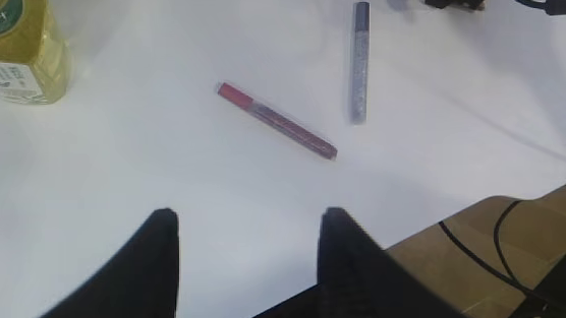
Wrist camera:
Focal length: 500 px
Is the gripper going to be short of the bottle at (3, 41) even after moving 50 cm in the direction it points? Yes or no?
no
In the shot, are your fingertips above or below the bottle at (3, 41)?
below
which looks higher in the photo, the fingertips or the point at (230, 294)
the fingertips
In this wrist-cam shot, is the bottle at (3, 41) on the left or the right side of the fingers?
left
